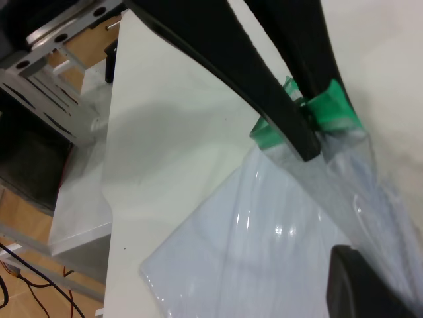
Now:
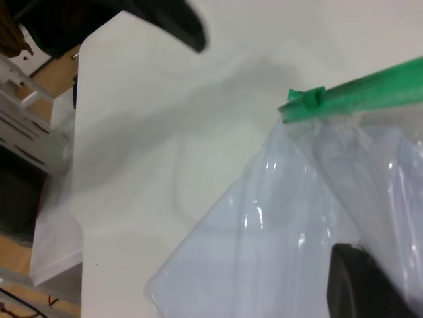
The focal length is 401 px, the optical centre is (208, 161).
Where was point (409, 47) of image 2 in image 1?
out of view
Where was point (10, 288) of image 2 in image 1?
[24, 254]
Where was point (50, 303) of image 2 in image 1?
[65, 274]
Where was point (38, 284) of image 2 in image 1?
[55, 254]
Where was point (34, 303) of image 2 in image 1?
[47, 271]
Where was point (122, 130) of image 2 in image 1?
[161, 111]
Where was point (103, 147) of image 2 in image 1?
[139, 126]
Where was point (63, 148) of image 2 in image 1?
[92, 120]
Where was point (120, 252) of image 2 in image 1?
[150, 240]
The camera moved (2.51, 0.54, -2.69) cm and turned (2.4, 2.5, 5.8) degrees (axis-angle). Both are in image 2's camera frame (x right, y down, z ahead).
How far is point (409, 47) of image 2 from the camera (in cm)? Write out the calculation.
Match in image 1: out of view, so can't triangulate
Depth ~ 33.5 cm
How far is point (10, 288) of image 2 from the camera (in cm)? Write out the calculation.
Match in image 1: (24, 254)
Lens distortion: small
Without the rotation = (24, 254) rotated by (-2.4, -2.5, -5.8) degrees = (12, 294)
Disparity in y = 294 - 288 = 6 px, too small to triangulate
Depth ~ 93.9 cm
